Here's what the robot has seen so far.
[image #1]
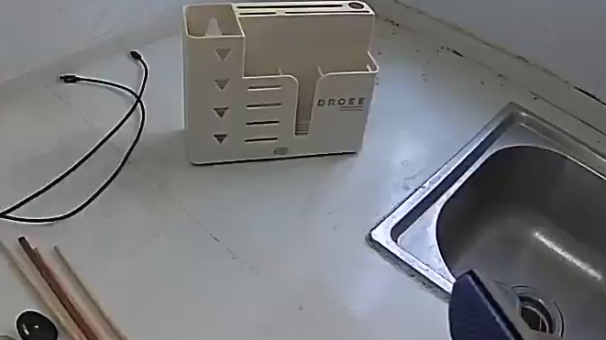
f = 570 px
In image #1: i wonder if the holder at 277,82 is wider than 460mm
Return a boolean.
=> false
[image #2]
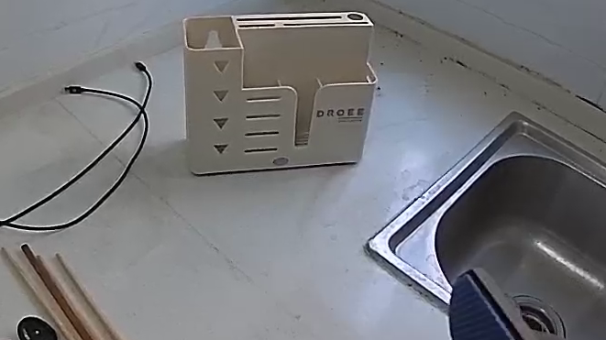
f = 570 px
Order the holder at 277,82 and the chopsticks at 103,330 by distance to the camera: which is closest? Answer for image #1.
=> The chopsticks is closer.
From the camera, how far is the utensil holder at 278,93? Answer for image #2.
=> Around 603mm.
